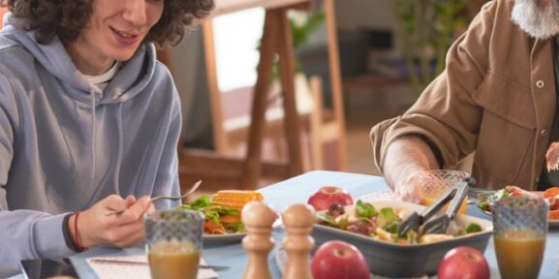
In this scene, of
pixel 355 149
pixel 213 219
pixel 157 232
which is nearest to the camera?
pixel 157 232

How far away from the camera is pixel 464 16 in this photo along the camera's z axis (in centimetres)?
631

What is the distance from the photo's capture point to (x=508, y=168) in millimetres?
2709

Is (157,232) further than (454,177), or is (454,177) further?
(454,177)

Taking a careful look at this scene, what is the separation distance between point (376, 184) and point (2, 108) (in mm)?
748

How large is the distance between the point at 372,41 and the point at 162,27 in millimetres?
4596

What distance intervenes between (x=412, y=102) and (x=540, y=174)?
419 centimetres

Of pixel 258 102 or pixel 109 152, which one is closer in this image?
pixel 109 152

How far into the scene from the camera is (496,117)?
2.72 metres

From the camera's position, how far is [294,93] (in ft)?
15.4

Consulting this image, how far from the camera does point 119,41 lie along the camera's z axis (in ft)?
7.62

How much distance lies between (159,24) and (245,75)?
9.37ft

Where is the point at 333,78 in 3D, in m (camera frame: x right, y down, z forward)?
(0.22, -0.25, 5.41)

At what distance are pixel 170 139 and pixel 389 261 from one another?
0.78 meters

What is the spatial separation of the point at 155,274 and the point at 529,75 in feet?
4.01

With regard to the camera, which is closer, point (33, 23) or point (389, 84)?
point (33, 23)

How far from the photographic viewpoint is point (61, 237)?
1995 mm

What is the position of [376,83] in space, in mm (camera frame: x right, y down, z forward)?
(479, -276, 6499)

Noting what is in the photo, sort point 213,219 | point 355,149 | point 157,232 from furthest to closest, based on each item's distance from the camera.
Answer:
point 355,149 > point 213,219 > point 157,232

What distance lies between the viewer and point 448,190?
80.8 inches

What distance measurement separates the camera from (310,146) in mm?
5340

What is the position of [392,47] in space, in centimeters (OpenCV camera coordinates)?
(60, -49, 699)

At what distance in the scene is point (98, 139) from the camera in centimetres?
236
